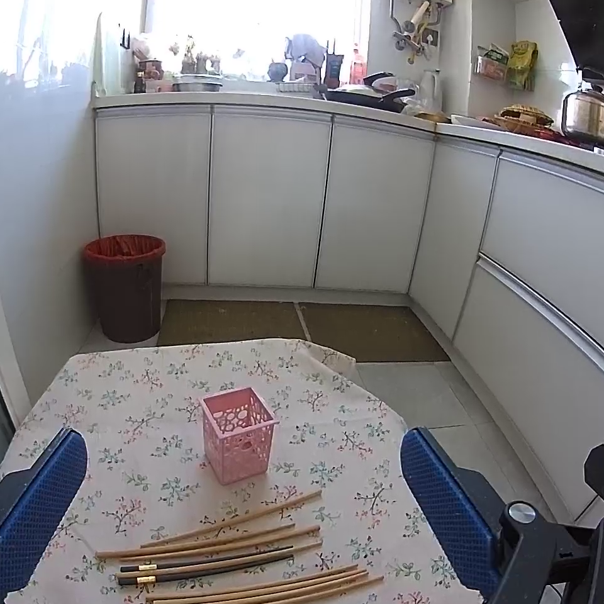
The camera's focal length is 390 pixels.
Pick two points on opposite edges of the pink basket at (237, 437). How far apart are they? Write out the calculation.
True span ≈ 12.0 cm
Opposite edges: (231, 390), (248, 478)
Span in pixels = √((248 - 231)² + (478 - 390)²) = 90 px
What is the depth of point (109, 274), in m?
1.10
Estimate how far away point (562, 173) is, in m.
0.62
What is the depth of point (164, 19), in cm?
143.4
